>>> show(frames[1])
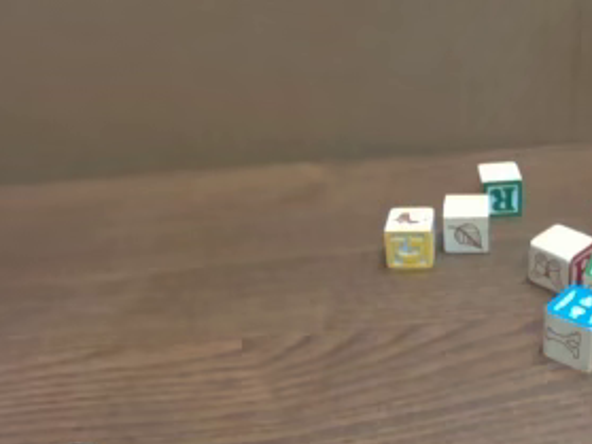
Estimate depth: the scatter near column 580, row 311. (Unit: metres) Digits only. 0.332
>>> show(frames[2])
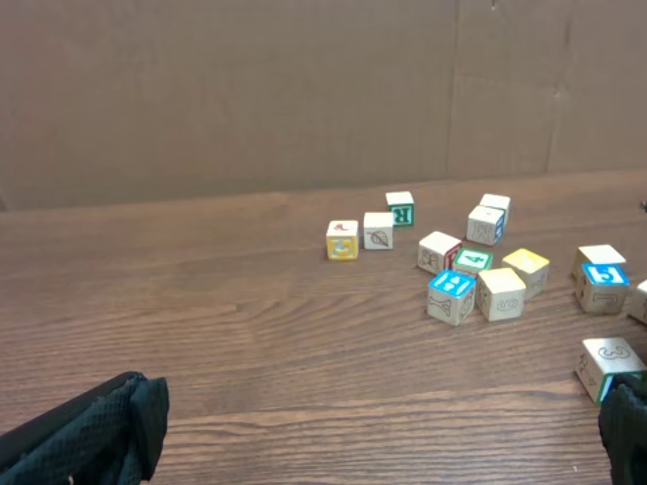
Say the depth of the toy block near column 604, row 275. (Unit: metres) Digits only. 0.342
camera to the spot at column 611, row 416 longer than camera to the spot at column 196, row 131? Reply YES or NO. NO
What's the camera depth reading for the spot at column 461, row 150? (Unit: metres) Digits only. 0.602
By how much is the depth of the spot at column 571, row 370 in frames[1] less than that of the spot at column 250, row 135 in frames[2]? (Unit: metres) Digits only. 0.276
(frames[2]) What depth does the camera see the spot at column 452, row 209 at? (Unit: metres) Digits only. 0.539
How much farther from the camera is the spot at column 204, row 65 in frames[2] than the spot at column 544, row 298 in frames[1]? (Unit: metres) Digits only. 0.176
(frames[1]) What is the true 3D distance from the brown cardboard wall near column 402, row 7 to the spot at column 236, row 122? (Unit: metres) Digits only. 0.182
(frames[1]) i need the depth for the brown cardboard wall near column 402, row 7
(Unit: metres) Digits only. 0.575
